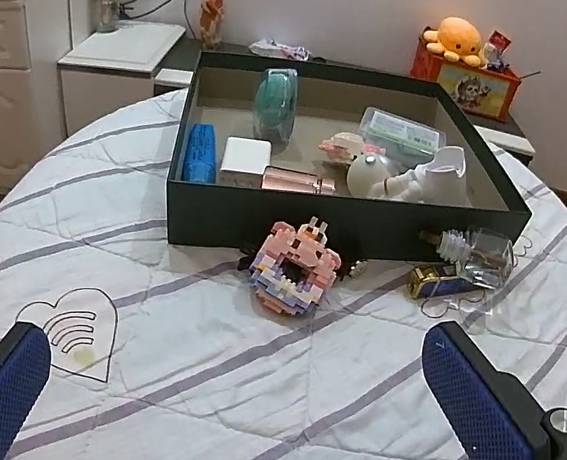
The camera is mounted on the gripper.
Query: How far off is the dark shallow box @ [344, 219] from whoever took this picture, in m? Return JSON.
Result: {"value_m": 0.308}
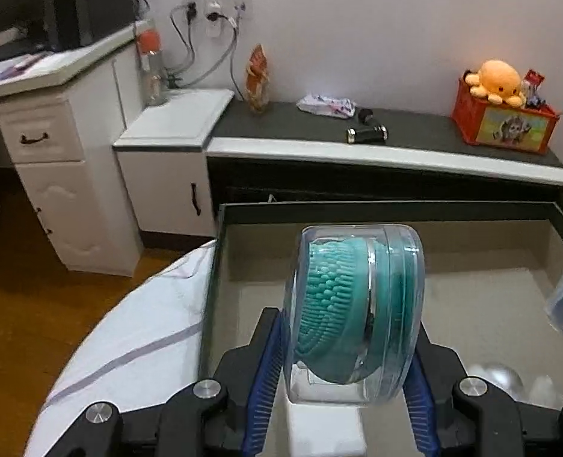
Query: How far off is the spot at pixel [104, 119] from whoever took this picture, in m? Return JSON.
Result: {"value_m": 0.968}
